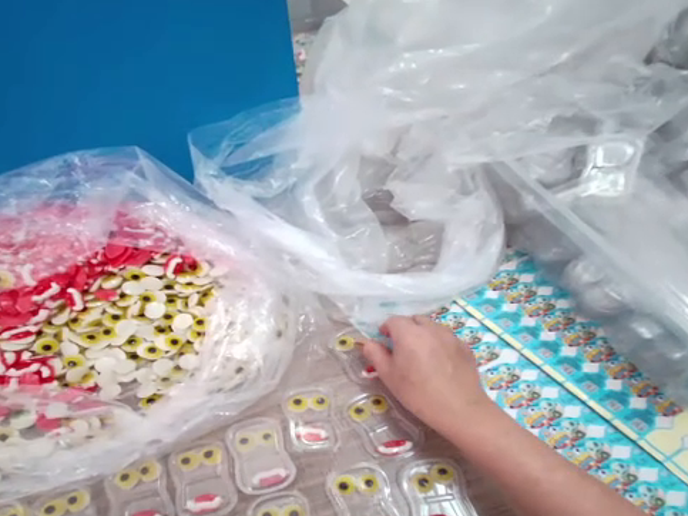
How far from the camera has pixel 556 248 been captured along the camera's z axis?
46.7cm

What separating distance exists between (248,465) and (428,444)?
15.6 cm

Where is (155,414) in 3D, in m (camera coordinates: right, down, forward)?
(-0.164, 0.178, 0.355)

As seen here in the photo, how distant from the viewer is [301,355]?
408 mm

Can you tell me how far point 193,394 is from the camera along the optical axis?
36.3 centimetres

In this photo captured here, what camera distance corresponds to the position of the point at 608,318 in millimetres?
417

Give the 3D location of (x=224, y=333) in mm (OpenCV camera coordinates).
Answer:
(-111, 92, 398)

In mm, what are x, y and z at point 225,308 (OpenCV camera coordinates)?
(-113, 64, 414)

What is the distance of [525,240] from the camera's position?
20.35 inches

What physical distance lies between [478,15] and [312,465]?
21.98 inches

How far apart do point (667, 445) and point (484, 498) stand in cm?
17.1

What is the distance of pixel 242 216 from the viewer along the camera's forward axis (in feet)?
1.494

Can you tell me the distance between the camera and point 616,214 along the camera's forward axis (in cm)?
44.1

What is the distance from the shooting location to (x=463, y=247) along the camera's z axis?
1.603 ft

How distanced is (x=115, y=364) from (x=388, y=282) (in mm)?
288

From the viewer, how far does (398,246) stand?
537mm
